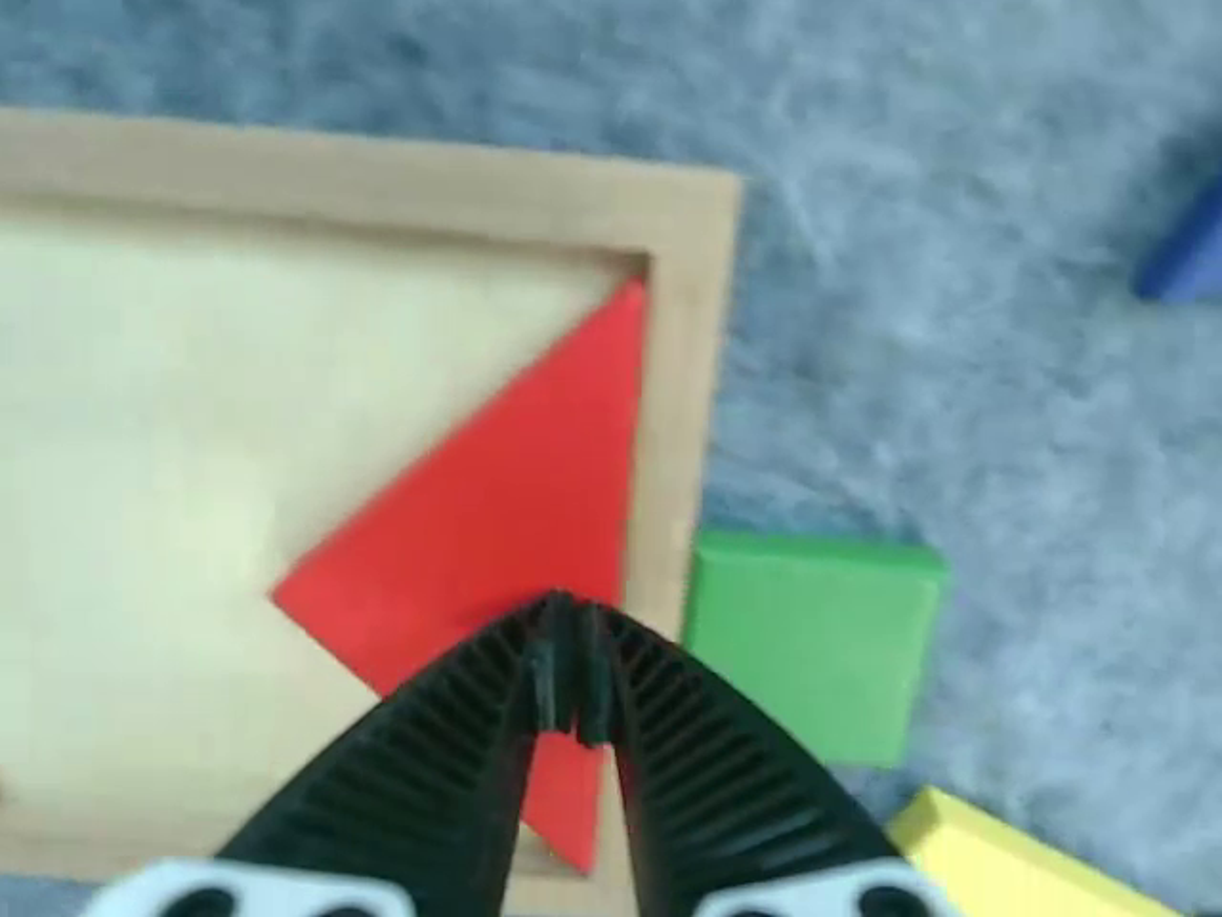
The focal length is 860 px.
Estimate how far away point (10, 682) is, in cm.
13.7
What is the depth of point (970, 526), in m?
0.12
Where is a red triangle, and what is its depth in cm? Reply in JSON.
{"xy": [510, 514], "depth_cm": 11.5}
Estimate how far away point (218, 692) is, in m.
0.14
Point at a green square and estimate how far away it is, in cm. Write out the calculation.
Pixel: (816, 625)
Opposite edges: (684, 636), (921, 659)
Apparent span = √((921 − 684)² + (659 − 636)²) = 238 px
True span ≈ 3.3 cm
Depth = focal length × true span / apparent span = 860 × 3.3 / 238 = 11.9 cm
